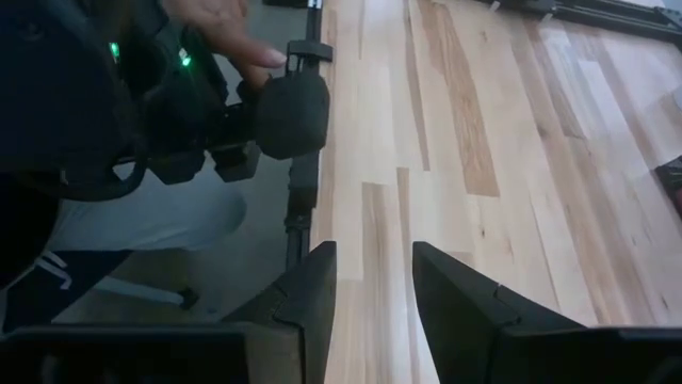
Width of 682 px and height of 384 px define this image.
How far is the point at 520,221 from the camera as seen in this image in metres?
0.414

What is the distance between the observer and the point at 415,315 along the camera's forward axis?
334 millimetres

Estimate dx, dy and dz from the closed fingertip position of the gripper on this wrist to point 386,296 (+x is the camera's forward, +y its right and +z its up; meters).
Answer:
(0.227, 0.032, -0.081)

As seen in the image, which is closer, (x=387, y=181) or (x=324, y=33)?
(x=387, y=181)

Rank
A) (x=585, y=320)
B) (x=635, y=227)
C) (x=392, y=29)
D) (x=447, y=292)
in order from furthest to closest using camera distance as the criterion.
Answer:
(x=392, y=29), (x=635, y=227), (x=585, y=320), (x=447, y=292)

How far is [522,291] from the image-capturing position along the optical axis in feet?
1.214

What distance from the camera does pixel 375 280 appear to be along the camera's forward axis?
34.2cm

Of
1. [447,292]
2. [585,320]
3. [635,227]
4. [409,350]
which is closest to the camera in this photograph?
[447,292]

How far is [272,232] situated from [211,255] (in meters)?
0.217

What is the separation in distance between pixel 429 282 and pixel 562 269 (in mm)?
387

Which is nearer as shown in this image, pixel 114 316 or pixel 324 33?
pixel 324 33

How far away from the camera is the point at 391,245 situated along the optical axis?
363 mm

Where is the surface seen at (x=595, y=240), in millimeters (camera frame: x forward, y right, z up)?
(424, 313, -58)

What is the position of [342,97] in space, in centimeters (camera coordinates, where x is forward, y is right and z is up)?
(44.6, 0.0, 12.4)

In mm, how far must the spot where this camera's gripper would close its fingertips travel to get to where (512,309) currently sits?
50

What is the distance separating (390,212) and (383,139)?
10.0cm

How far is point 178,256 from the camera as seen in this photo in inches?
45.14

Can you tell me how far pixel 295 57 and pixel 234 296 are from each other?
0.878 m

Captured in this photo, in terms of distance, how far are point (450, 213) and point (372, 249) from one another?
10.7 centimetres

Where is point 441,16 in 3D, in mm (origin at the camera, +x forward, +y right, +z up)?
(577, 167, 297)

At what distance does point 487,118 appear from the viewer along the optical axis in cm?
48.4

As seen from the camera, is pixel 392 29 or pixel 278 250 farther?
pixel 278 250

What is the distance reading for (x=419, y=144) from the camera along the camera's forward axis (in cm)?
43.6

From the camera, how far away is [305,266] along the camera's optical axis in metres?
0.086

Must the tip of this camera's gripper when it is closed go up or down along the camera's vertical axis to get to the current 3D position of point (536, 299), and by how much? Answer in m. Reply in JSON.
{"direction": "down", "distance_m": 0.095}

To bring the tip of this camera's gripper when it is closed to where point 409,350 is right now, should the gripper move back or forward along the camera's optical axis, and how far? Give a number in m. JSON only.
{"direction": "forward", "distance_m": 0.209}

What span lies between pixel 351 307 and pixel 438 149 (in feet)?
0.752
